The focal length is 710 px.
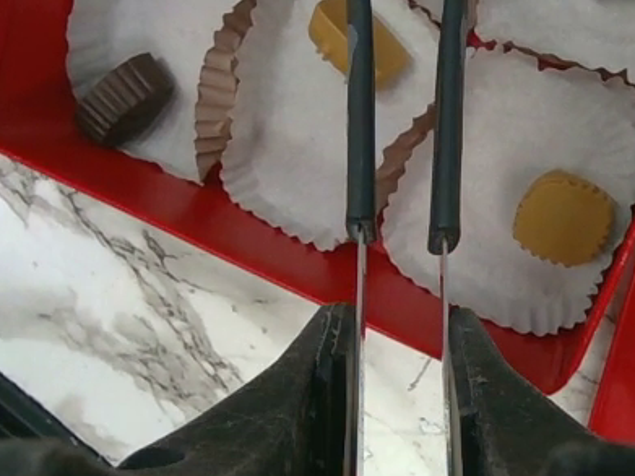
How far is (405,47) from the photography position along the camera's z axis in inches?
9.01

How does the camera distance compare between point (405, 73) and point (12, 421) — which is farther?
point (12, 421)

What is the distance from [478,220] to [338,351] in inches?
5.12

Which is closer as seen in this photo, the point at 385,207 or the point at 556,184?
the point at 556,184

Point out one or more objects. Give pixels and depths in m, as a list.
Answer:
- white fluted paper cups [478,114]: 0.223 m
- open red rectangular box [21,106]: 0.246 m

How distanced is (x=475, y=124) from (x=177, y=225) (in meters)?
0.098

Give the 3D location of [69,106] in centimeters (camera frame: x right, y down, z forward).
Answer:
(-8.6, -4.6, 26.3)

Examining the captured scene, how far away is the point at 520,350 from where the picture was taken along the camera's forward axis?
216mm

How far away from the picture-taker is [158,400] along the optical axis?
1.018 feet

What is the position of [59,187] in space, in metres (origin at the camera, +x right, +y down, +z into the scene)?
(-0.103, -0.021, 0.306)

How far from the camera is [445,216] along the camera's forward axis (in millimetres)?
136

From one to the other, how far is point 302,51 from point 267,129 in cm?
3.1

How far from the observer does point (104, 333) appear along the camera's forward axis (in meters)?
0.313

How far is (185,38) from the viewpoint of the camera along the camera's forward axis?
0.258 metres

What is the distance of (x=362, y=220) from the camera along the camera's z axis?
0.455ft

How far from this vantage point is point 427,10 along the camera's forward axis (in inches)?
8.49

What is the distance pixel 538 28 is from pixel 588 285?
82mm

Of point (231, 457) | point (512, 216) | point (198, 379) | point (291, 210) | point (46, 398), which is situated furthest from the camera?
point (46, 398)
